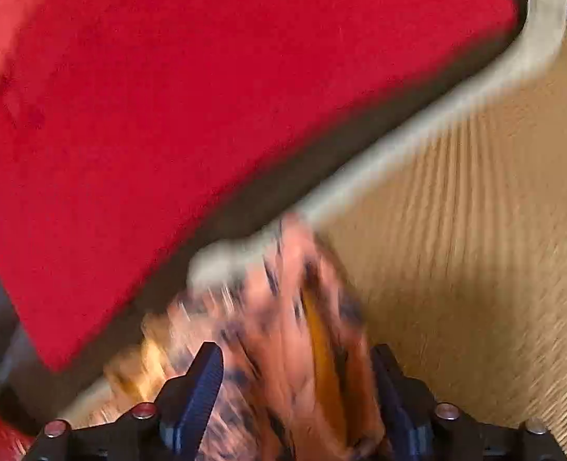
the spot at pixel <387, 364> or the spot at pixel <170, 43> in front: spot at pixel <387, 364>
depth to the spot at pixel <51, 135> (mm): 303
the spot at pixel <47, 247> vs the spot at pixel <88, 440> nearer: spot at pixel <88, 440>
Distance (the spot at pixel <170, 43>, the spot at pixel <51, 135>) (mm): 185
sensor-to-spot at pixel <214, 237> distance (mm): 304
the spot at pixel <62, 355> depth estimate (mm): 365
